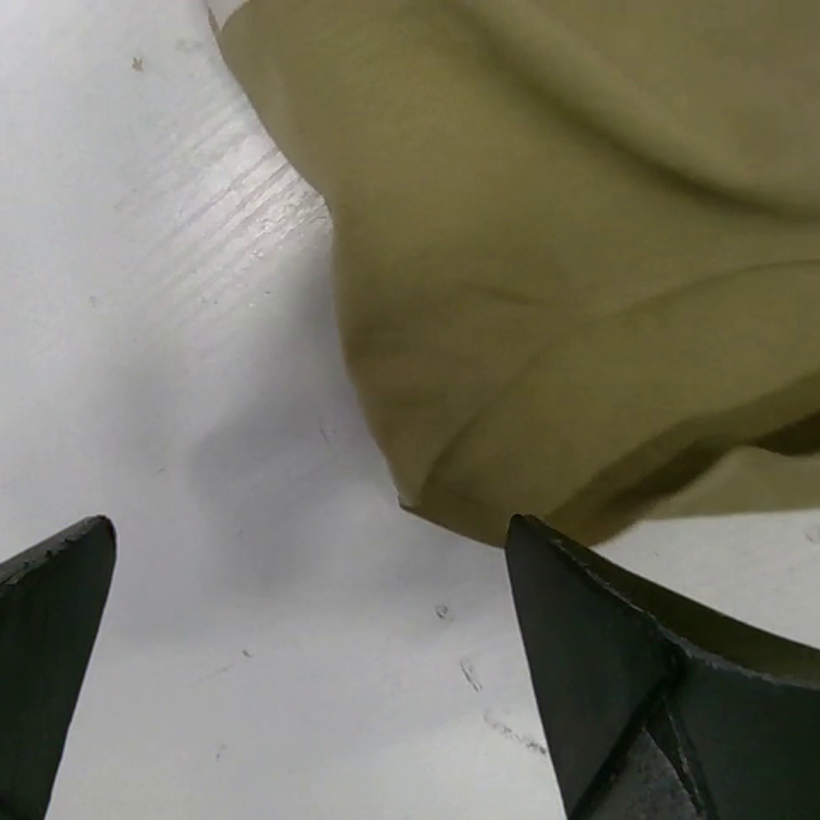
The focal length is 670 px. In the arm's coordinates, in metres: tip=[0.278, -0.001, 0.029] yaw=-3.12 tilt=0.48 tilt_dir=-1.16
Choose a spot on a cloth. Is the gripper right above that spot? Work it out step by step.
Cloth: at (609, 209)
Spot straight below the gripper: (335, 473)
Offset right in the image ≈ 0.057 m
Offset up in the image ≈ 0.067 m
Image right, in the arm's axes = (cos(yaw), sin(yaw)) = (cos(-3.12), sin(-3.12)) = (-1.000, -0.022)
Image up, in the arm's axes = (-sin(yaw), cos(yaw)) = (0.022, -1.000)
Move = offset right × image right + offset up × image up = 0.057 × (-1.000, -0.022) + 0.067 × (0.022, -1.000) = (-0.056, -0.068) m
New position = tip + move = (0.278, -0.001) + (-0.056, -0.068) = (0.222, -0.069) m
Length of the move = √((-0.056)² + (-0.068)²) = 0.088 m
Lined up (within 0.02 m)? 0.088 ≥ 0.02, so no
